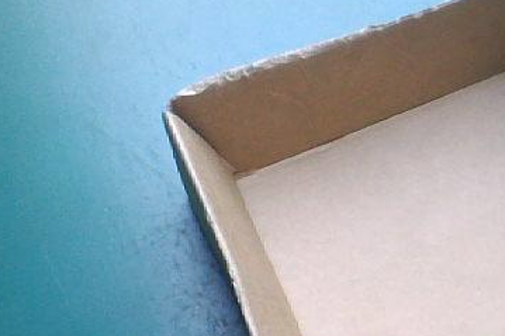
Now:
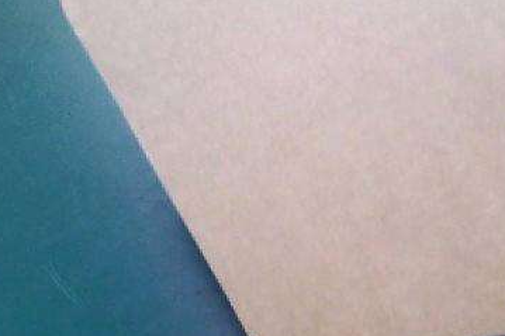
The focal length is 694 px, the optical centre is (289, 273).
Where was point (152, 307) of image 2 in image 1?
out of view
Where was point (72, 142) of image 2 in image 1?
out of view
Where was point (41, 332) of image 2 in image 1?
out of view
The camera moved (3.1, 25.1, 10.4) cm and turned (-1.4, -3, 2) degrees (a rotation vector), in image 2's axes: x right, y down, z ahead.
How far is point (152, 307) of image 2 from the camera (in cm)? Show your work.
In image 1: out of view, so can't triangulate
Estimated depth: about 22.9 cm
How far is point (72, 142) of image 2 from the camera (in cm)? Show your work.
In image 1: out of view, so can't triangulate
Estimated depth: about 24.2 cm
